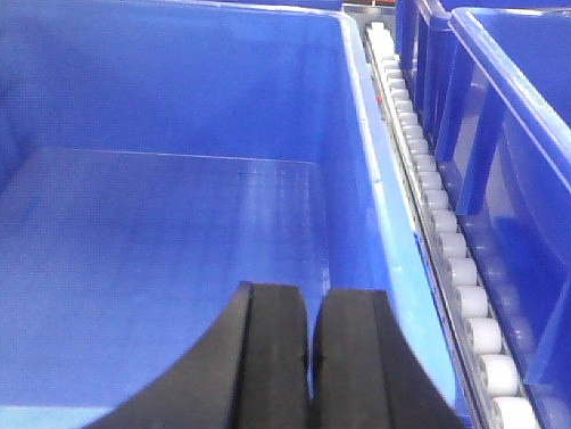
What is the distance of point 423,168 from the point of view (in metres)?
0.63

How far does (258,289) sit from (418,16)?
601mm

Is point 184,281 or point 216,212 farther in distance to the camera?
point 216,212

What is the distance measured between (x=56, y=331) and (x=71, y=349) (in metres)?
0.02

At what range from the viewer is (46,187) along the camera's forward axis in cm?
52.4

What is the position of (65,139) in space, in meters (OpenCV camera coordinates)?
(-0.219, -0.075, 0.565)

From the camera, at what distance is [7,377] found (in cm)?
36.5

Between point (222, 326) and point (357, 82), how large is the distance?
1.028ft

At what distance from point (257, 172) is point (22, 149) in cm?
22.4

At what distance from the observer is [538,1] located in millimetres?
836

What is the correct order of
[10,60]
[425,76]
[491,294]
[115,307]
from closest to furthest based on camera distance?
[115,307] → [491,294] → [10,60] → [425,76]

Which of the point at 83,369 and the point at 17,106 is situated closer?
the point at 83,369

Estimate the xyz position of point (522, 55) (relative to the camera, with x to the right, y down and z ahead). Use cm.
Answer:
(23.3, -15.7, 54.8)

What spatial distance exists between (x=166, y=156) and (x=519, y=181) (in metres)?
0.34

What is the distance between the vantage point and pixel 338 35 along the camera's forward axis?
0.49 m

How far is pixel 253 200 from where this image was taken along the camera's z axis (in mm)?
527

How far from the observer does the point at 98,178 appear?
0.54 metres

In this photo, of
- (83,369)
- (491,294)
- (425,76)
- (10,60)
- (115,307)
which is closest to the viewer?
(83,369)

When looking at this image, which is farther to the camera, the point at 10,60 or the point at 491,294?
the point at 10,60

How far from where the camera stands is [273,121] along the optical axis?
55.4 centimetres

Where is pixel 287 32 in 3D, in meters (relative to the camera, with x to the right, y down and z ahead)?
(0.002, -0.164, 0.502)

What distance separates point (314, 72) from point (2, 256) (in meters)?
0.31

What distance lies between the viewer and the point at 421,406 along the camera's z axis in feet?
0.28
